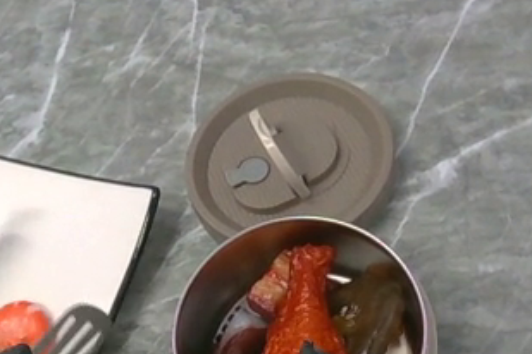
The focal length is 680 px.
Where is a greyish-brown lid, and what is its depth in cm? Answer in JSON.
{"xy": [300, 145], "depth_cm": 37.7}
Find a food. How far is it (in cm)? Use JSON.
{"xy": [21, 322], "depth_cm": 37.5}
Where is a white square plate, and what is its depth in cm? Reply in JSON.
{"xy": [55, 241], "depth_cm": 39.6}
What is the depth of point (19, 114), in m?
0.47
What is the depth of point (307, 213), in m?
0.36
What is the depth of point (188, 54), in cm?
45.1
